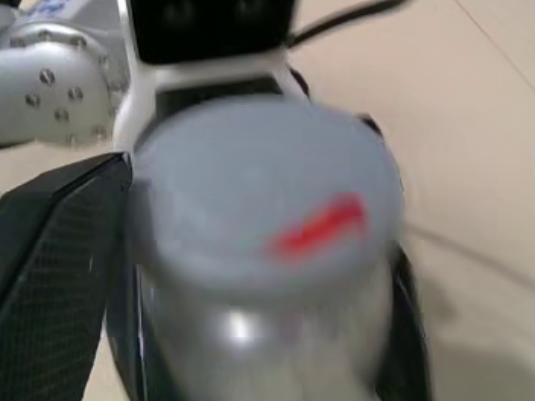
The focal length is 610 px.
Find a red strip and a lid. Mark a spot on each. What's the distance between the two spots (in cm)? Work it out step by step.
Red strip: pixel (324, 228), depth: about 8.9 cm
Lid: pixel (266, 195), depth: about 9.5 cm
Gap in the image plane: about 1.0 cm
Depth gap = 9.5 - 8.9 = 0.6 cm
Straight-line distance = sqrt(gap in the image plane^2 + depth gap^2) = sqrt(1.0^2 + 0.6^2) = 1.2 cm
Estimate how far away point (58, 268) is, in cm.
7.1
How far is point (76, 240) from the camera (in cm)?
7.6
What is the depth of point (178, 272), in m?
0.09
